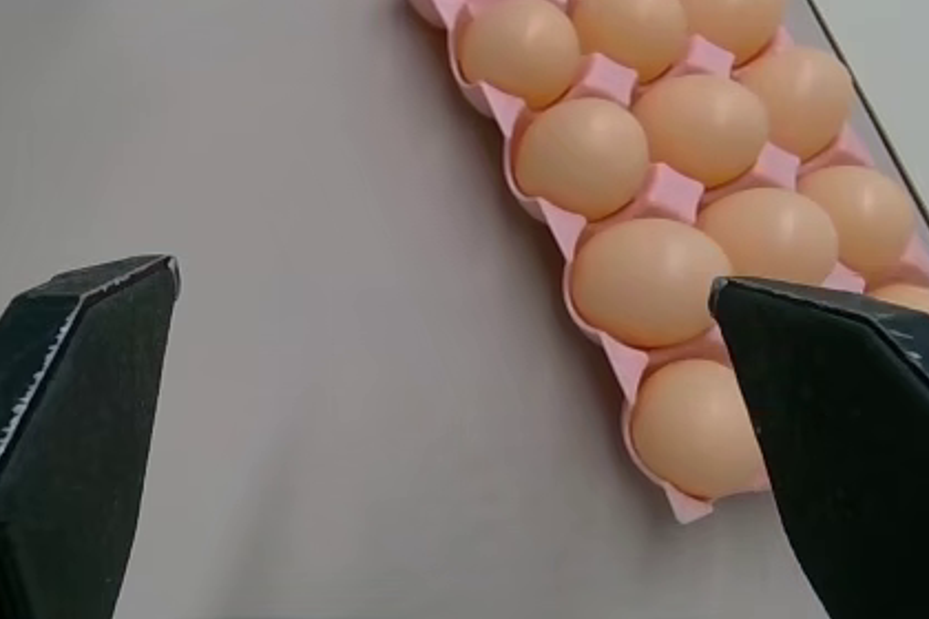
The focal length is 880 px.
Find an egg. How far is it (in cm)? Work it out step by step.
Position in the image: (644, 273)
Edges: (625, 340), (667, 221)
Span in pixels = sqrt((667 - 625)**2 + (340 - 221)**2) = 126 px
Physical span ~ 3.8 cm
Depth = focal length * physical span / span in pixels = 880 * 3.8 / 126 = 26.5 cm
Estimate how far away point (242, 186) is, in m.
0.28
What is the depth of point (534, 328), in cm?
28.5
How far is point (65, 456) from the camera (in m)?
0.07
